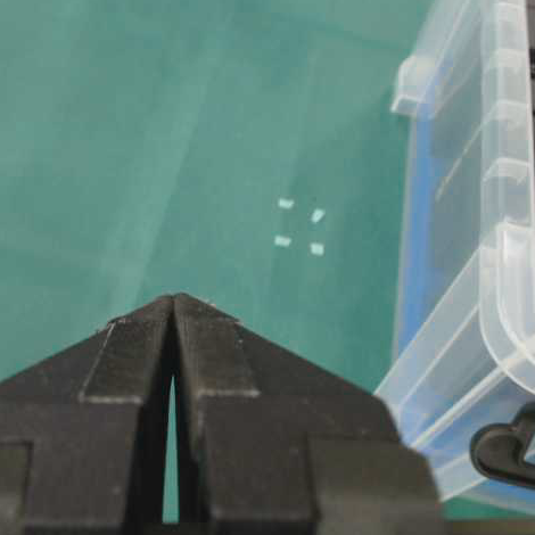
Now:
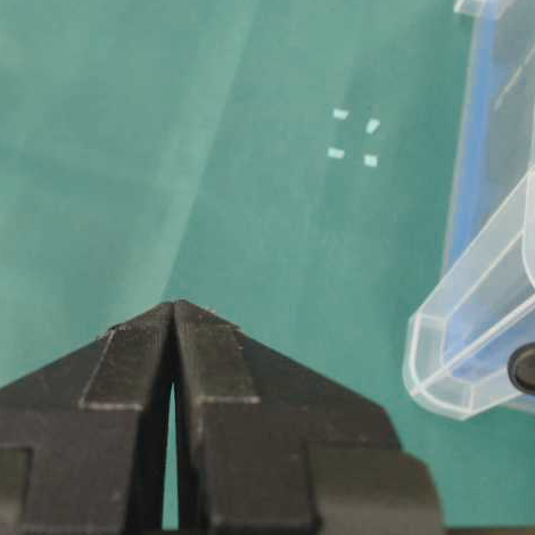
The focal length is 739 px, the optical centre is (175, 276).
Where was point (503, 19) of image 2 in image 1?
[439, 116]
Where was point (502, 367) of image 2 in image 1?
[461, 453]
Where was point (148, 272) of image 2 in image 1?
hidden
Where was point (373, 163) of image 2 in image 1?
[320, 251]
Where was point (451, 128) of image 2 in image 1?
[394, 219]
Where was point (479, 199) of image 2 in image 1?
[426, 287]
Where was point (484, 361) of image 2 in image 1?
[439, 450]
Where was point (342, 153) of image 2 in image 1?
[288, 241]
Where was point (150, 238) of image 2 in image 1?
[94, 325]
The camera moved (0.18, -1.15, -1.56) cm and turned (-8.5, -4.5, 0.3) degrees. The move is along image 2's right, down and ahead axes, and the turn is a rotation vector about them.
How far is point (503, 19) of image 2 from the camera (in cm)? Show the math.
In image 1: (439, 116)
Lens distortion: small
With the camera's turn undone = (439, 116) rotated by (8.5, 4.5, -0.3) degrees = (519, -13)
Parallax in y = -13 − 19 = -32 px
Pixels from centre = -13 − 276 = -289 px
Depth = (focal length × move down − pixels from centre × move ahead) / parallax = (739 × (-1.15) − (-289) × (-1.56)) / (-32) = (-849.85 − 450.84) / (-32) = -1300.69 / (-32) = 40.6 cm
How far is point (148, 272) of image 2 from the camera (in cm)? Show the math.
In image 1: hidden, so can't triangulate
Estimated depth ≈ 40.5 cm
